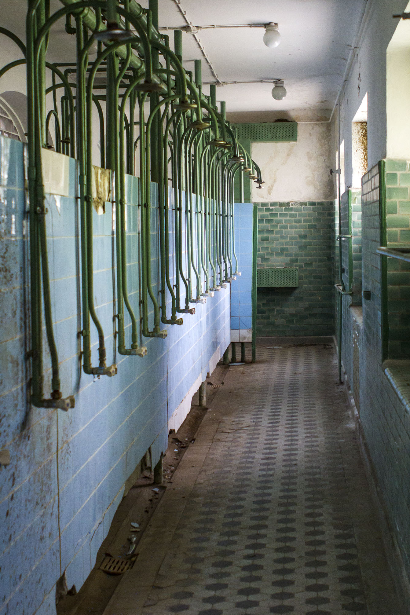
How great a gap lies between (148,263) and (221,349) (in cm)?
447

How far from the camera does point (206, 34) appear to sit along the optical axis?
5.67 meters

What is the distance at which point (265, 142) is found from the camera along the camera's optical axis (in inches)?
403

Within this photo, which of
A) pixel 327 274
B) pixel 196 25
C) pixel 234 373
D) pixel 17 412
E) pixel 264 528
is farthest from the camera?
pixel 327 274

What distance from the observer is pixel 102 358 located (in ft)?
9.29

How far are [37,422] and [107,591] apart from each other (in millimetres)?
1447

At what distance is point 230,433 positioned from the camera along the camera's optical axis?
19.2 ft

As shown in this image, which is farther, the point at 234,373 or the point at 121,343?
the point at 234,373

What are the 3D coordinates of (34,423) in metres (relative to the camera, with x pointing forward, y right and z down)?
(2.32, -0.58, 0.39)

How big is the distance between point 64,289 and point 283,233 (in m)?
8.24

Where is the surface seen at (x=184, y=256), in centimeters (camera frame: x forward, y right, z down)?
(526, -16, -40)

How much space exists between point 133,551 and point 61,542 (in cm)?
122

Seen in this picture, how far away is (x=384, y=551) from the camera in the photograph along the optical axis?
11.9ft

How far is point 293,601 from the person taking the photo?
315 cm

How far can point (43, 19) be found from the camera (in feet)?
7.67

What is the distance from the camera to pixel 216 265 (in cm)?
703

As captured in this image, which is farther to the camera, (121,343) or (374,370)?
(374,370)

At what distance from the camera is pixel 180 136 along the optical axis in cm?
456

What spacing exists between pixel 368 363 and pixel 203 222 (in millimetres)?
2144

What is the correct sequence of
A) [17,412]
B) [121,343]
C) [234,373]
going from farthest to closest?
[234,373]
[121,343]
[17,412]

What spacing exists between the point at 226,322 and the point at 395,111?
4759 millimetres

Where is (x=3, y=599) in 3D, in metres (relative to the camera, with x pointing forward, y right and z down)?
(2.06, -0.60, 0.87)
